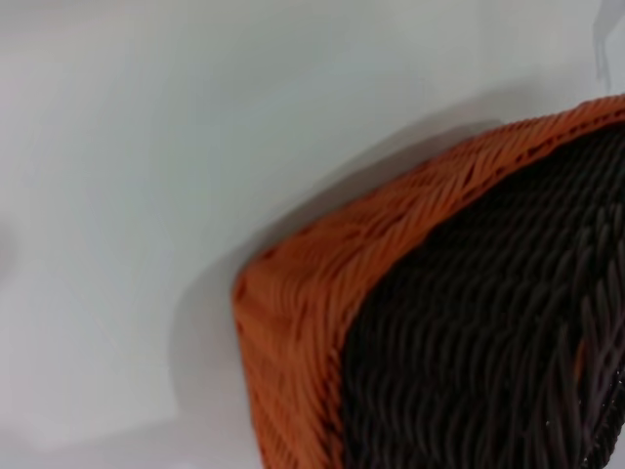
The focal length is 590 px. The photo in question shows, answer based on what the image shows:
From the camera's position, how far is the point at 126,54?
0.21 m

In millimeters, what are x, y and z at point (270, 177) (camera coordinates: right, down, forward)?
(-22, -26, 262)

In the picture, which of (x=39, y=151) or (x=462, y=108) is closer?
(x=39, y=151)

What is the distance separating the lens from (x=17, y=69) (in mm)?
190

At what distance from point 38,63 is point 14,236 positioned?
5.8cm

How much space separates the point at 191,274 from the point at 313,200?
0.223ft

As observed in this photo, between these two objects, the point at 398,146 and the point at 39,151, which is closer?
the point at 39,151

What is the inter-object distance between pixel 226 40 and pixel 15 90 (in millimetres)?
78

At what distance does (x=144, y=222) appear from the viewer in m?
0.23

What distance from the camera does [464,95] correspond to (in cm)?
32.9

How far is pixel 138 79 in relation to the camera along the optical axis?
21.4cm

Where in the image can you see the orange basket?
(302, 303)

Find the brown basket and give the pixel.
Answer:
[489,322]

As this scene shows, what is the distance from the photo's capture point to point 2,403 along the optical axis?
0.690ft

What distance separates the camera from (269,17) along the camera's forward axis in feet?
0.79

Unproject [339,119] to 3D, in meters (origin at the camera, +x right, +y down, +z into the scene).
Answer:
(0.009, -0.055, 0.277)

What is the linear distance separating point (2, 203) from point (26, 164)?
0.01m

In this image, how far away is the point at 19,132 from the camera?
19.6 cm

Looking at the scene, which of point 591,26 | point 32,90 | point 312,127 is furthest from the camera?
point 591,26
